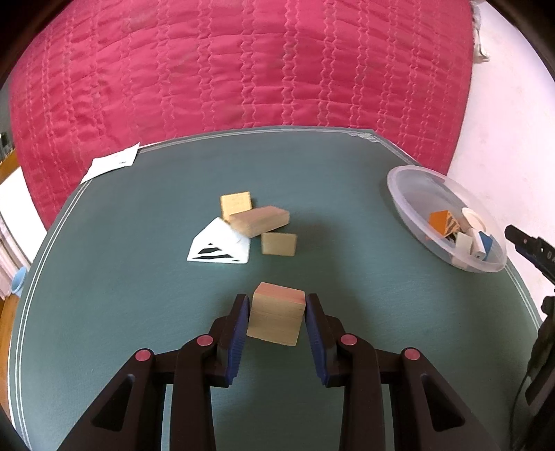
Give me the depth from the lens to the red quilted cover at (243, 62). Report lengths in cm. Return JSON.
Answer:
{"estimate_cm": 36.2}
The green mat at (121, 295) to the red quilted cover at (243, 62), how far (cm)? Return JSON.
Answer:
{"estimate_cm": 51.8}
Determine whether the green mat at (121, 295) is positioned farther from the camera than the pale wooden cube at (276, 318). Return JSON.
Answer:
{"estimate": true}
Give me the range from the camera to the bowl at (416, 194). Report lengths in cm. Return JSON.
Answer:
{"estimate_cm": 29.0}
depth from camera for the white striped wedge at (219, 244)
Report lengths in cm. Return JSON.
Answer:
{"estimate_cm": 18.0}
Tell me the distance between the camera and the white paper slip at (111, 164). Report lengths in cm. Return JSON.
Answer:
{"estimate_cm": 34.5}
